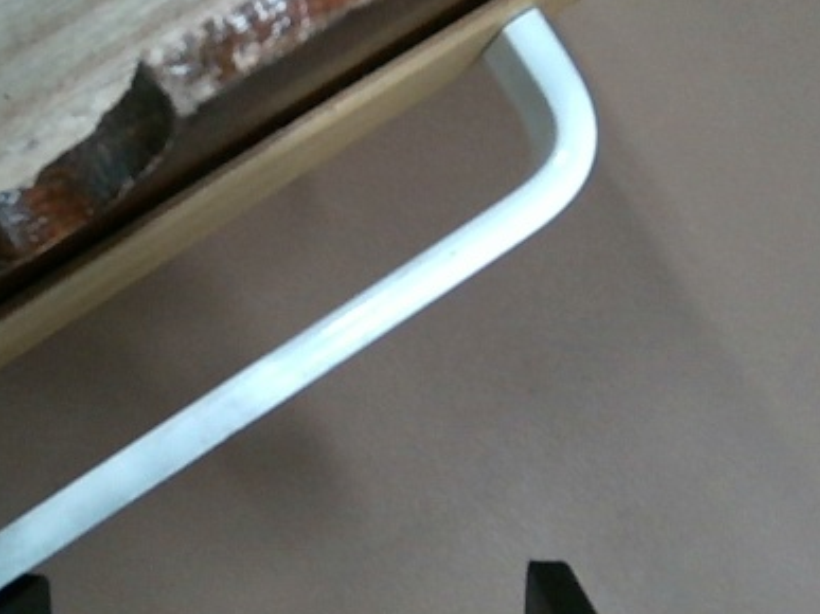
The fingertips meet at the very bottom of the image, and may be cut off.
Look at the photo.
Operator: In the wrist view, how should the gripper be shifted to sit in line with the handle at [287, 373] (centimetres)? A rough figure will do.
Robot: 0cm right, then 5cm up.
